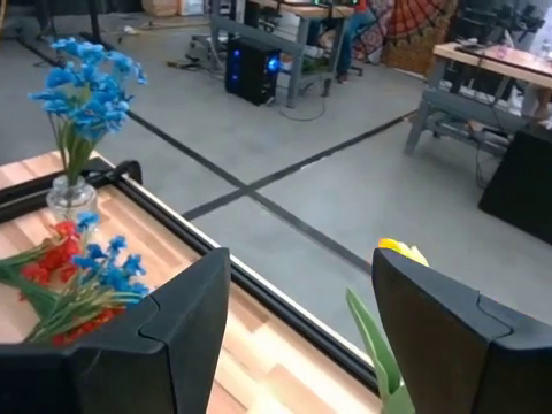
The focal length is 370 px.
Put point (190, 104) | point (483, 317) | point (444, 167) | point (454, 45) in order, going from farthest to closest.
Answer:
1. point (190, 104)
2. point (444, 167)
3. point (454, 45)
4. point (483, 317)

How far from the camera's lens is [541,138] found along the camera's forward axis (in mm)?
2082

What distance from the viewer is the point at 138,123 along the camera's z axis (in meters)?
2.853

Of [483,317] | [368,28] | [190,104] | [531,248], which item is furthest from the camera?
[368,28]

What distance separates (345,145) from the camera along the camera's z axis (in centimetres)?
297.0

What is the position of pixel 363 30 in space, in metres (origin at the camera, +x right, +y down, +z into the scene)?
(1.181, -2.370, 4.964)

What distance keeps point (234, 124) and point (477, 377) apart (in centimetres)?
307.0

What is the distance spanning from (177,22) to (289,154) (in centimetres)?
383.7

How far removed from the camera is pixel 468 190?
2.648 meters

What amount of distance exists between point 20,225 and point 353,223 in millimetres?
1788

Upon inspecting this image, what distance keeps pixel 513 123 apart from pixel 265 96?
6.433ft

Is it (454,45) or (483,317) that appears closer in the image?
(483,317)

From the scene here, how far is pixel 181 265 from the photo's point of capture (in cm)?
61.7

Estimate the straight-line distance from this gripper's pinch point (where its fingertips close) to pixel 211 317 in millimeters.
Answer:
36

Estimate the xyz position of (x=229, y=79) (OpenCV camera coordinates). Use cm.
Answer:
(-44.1, -120.5, 352.1)

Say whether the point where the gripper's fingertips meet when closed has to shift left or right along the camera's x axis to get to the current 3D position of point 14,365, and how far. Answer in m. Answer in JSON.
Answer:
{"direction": "left", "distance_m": 0.034}

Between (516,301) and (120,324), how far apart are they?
2193 millimetres

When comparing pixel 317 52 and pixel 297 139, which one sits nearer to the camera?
pixel 297 139

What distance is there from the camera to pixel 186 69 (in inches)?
156.04

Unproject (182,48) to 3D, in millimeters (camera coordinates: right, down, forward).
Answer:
(-1130, -1910, 4467)

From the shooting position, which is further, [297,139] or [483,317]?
[297,139]

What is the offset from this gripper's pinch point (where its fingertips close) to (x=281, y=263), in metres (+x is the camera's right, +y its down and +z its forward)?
(0.015, 0.260, 1.727)

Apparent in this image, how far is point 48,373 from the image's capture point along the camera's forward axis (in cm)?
3.4

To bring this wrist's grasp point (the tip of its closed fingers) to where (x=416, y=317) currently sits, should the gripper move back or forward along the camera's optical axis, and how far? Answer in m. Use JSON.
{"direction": "back", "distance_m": 0.029}

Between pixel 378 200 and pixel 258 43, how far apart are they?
1.841m

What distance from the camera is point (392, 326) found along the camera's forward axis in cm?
9.2

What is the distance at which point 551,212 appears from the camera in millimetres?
2176
